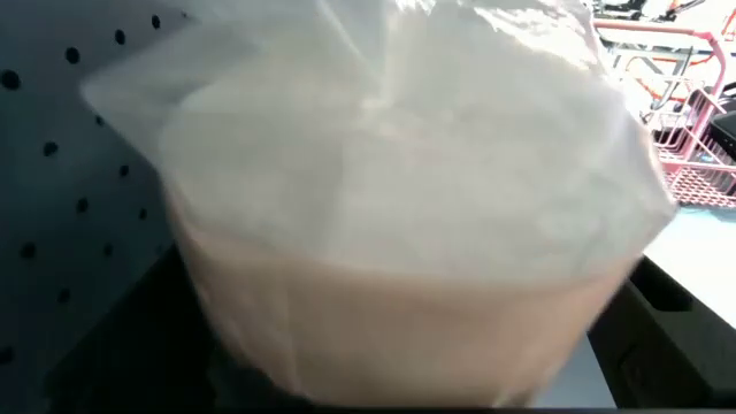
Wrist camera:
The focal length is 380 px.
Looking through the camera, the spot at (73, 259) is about 15 centimetres away.
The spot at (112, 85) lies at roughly 15 centimetres from the camera.
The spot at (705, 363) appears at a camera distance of 7 centimetres.
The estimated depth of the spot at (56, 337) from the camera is 14 centimetres.
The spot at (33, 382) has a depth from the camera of 14 centimetres.
